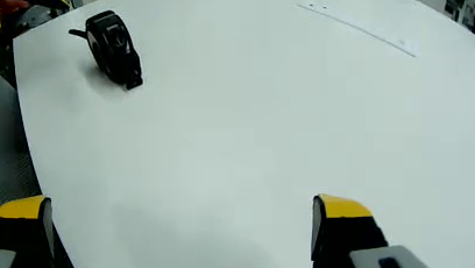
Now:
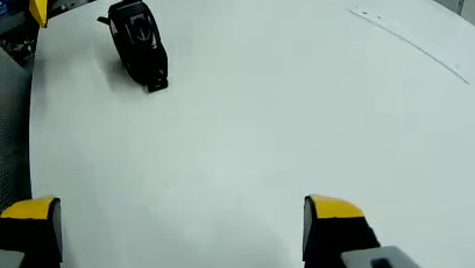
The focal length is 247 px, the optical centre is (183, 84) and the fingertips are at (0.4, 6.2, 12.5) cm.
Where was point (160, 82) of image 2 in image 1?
[136, 80]
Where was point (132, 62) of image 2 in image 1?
[110, 66]
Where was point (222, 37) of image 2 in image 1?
[185, 39]
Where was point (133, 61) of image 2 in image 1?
[110, 65]
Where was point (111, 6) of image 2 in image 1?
[87, 19]
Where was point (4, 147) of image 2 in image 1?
[2, 154]
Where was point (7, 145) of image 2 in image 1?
[5, 152]
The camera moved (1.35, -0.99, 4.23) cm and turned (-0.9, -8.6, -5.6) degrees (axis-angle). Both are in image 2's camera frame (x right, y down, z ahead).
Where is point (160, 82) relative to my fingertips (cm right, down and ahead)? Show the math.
Match in image 1: (136, 80)
Lens distortion: small
Without the rotation = (136, 80) rotated by (0.9, 8.6, 5.6) degrees = (174, 74)
Disparity in x = 174 − 160 = 14 px
Pixels from centre = 174 − 183 = -9 px
Depth = (focal length × move right − pixels from centre × move ahead) ÷ disparity = (247 × 1.35 − (-9) × 4.23) ÷ 14 = (333.45 − (-38.07)) ÷ 14 = 371.52 ÷ 14 = 26.5 cm
Right of the camera = (x − centre x) × depth ÷ focal length = (160 − 183) × 26.5 ÷ 247 = -2.5 cm
Down from the camera = (y − centre y) × depth ÷ focal length = (82 − 84) × 26.5 ÷ 247 = -0.2 cm
From the fingertips = (right, down, depth) − fingertips = (-2.5, -0.2, 26.5) − (0.4, 6.2, 12.5) = (-2.9, -6.4, 14.0) cm
Would the fingertips close on that exact spot? no
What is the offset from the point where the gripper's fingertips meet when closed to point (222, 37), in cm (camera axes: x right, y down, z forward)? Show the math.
Match in image 1: (185, 39)
Lens distortion: small
Without the rotation = (185, 39) rotated by (0.9, 8.6, 5.6) degrees = (227, 37)
Disparity in x = 227 − 222 = 5 px, too small to triangulate
Depth ≈ 34.5 cm
Right of the camera ≈ 5.6 cm
Down from the camera ≈ -6.7 cm
From the fingertips = (right, down, depth) − fingertips = (5.6, -6.7, 34.5) − (0.4, 6.2, 12.5) = (5.2, -12.9, 22.0) cm
Would the fingertips close on that exact spot? no
